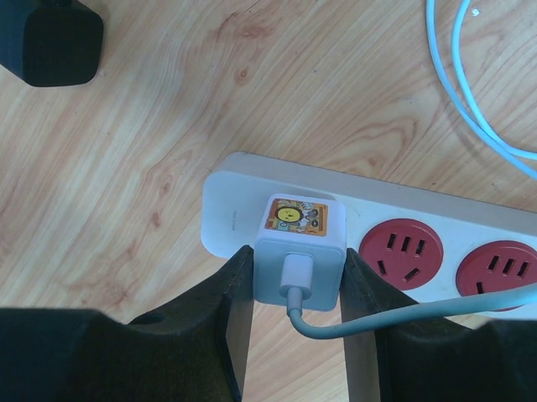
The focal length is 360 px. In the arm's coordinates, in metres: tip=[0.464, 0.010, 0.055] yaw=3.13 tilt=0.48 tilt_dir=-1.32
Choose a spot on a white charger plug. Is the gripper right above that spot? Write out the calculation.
White charger plug: at (301, 243)
Where the gripper would land: (300, 249)
Error right in the image ~ 0.003 m
Error up in the image ~ 0.014 m
Image right, in the arm's axes = (cos(yaw), sin(yaw)) = (cos(3.13), sin(3.13)) = (-1.000, 0.012)
Image up, in the arm's axes = (-sin(yaw), cos(yaw)) = (-0.012, -1.000)
Move = error right * image right + error up * image up = 0.003 * (-1.000, 0.012) + 0.014 * (-0.012, -1.000) = (-0.003, -0.014) m
New position = tip + move = (0.464, 0.010) + (-0.003, -0.014) = (0.461, -0.004) m
Distance to move = sqrt((-0.003)**2 + (-0.014)**2) = 0.014 m
Lined up (within 0.02 m)? 0.014 < 0.02, so yes
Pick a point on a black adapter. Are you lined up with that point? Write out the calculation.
Black adapter: at (49, 29)
Where the gripper would land: (300, 249)
Error right in the image ~ -0.104 m
Error up in the image ~ 0.082 m
Image right, in the arm's axes = (cos(yaw), sin(yaw)) = (cos(3.13), sin(3.13)) = (-1.000, 0.012)
Image up, in the arm's axes = (-sin(yaw), cos(yaw)) = (-0.012, -1.000)
Move = error right * image right + error up * image up = -0.104 * (-1.000, 0.012) + 0.082 * (-0.012, -1.000) = (0.103, -0.083) m
New position = tip + move = (0.464, 0.010) + (0.103, -0.083) = (0.567, -0.073) m
Distance to move = sqrt(0.103**2 + (-0.083)**2) = 0.132 m
Lined up (within 0.02 m)? 0.132 >= 0.02, so no
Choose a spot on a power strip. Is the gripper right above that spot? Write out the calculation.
Power strip: at (252, 176)
Where the gripper would land: (300, 249)
Error right in the image ~ -0.024 m
Error up in the image ~ 0.025 m
Image right, in the arm's axes = (cos(yaw), sin(yaw)) = (cos(3.13), sin(3.13)) = (-1.000, 0.012)
Image up, in the arm's axes = (-sin(yaw), cos(yaw)) = (-0.012, -1.000)
Move = error right * image right + error up * image up = -0.024 * (-1.000, 0.012) + 0.025 * (-0.012, -1.000) = (0.024, -0.025) m
New position = tip + move = (0.464, 0.010) + (0.024, -0.025) = (0.488, -0.015) m
Distance to move = sqrt(0.024**2 + (-0.025)**2) = 0.035 m
Lined up (within 0.02 m)? 0.035 >= 0.02, so no
